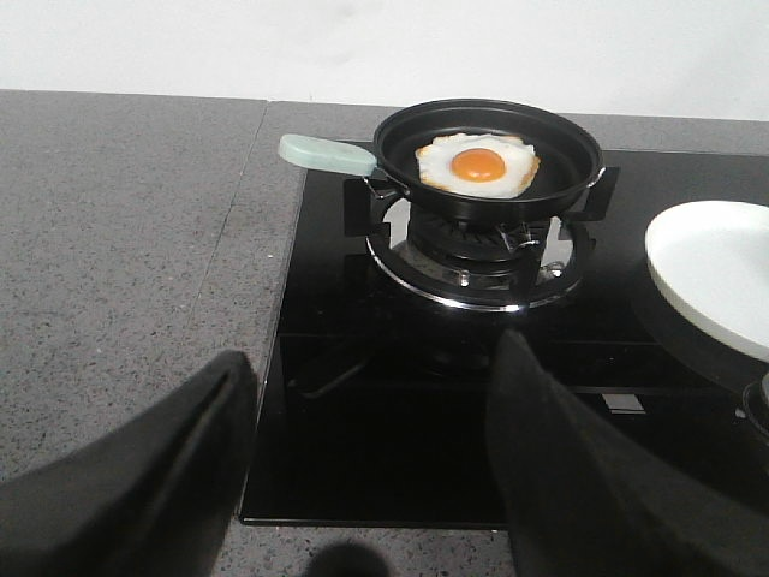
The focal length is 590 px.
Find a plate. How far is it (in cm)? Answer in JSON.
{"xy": [709, 245], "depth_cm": 48.2}
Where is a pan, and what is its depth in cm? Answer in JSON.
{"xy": [570, 155], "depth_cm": 44.8}
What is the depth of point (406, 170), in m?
0.441
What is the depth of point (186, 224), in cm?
49.6
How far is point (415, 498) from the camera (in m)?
0.305
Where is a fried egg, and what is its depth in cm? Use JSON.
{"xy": [474, 165], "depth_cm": 42.6}
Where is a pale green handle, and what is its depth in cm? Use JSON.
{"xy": [303, 150], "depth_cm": 35.5}
